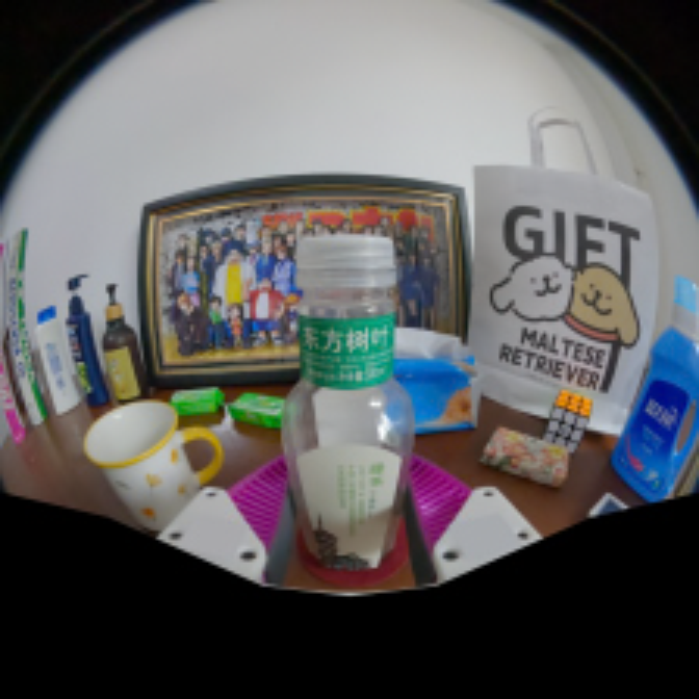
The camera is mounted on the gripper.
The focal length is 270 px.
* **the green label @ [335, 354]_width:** 1.3 inches
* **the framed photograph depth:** 16.0 inches
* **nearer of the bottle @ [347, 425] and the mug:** the bottle
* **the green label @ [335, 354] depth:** 3.7 inches
